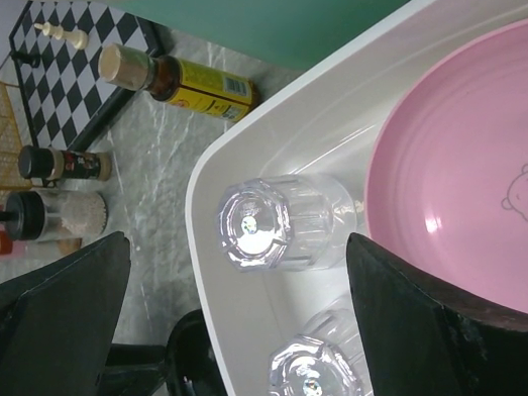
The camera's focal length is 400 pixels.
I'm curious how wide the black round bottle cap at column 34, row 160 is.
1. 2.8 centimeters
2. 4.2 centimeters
2
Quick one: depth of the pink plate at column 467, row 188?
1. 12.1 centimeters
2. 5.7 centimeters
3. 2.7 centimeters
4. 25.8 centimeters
4
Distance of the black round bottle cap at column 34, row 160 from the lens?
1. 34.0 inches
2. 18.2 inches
2
